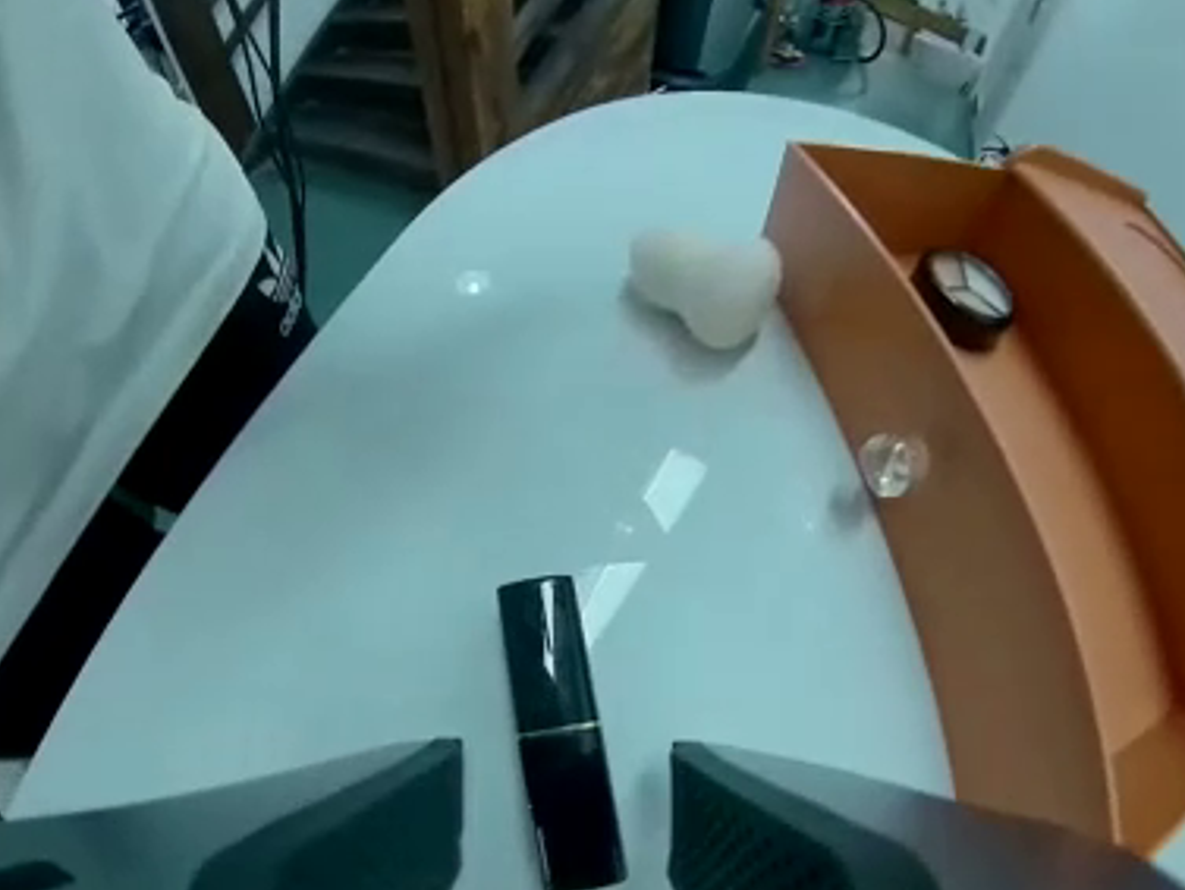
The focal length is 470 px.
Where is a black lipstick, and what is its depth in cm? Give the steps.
Position in the image: (554, 762)
Edges: (520, 742), (597, 728)
Apparent size = sqrt((597 - 520)^2 + (742 - 728)^2) = 78 px
Real size ≈ 1.9 cm
Depth = focal length * real size / apparent size = 470 * 1.9 / 78 = 11.4 cm
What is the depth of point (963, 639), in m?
0.11
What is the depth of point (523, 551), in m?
0.14
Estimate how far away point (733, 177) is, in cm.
22.6
